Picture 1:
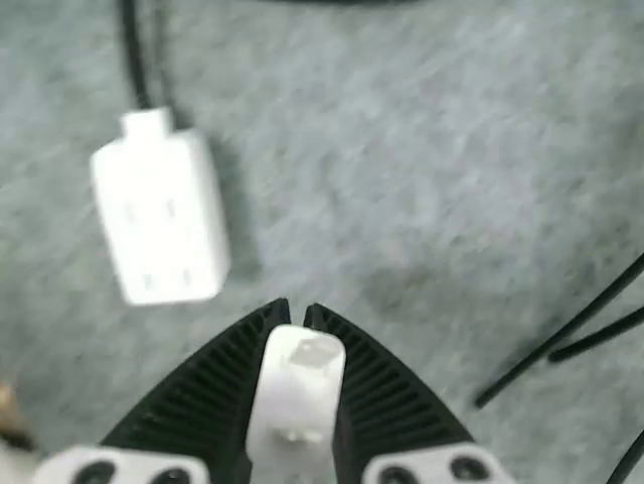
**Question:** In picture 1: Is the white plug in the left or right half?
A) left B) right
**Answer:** A

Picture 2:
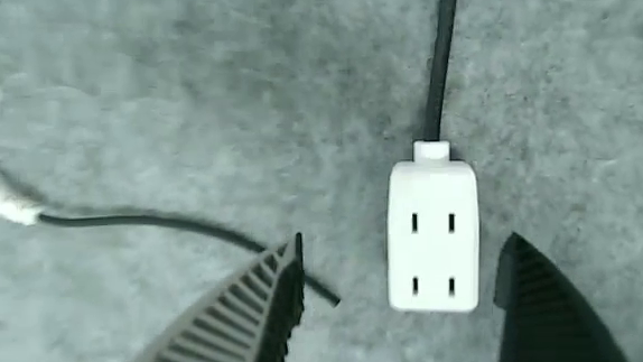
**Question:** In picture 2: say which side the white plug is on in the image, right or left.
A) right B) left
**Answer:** A

